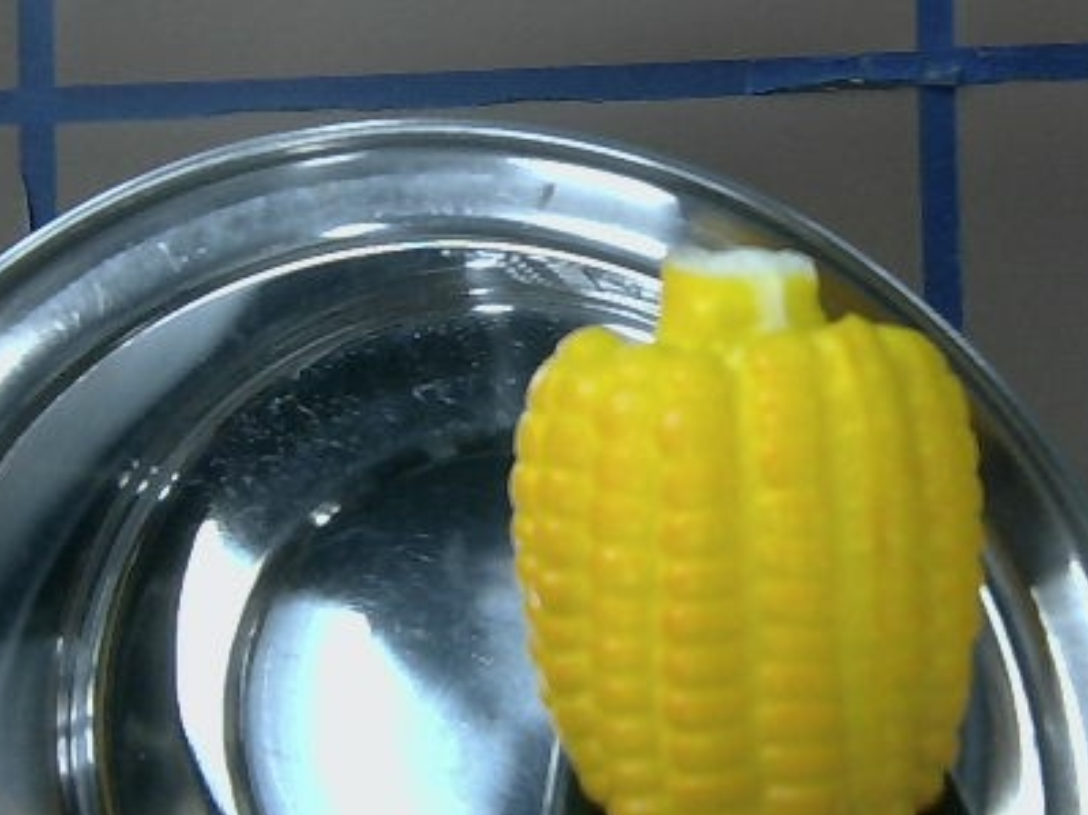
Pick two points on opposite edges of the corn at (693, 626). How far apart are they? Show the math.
Physical size: about 4.5 cm
Edges: (530, 626), (974, 626)
Size in pixels = 974 - 530 = 444 px
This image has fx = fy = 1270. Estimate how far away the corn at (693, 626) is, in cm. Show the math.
Distance = focal length * physical size / size in pixels = 1270 * 4.5 / 444 = 12.9 cm
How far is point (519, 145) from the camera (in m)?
0.21
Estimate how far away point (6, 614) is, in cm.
24.2
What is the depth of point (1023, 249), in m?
0.33
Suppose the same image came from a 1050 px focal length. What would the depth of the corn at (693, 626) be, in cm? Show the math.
Distance = focal length * physical size / size in pixels = 1050 * 4.5 / 444 = 10.6 cm
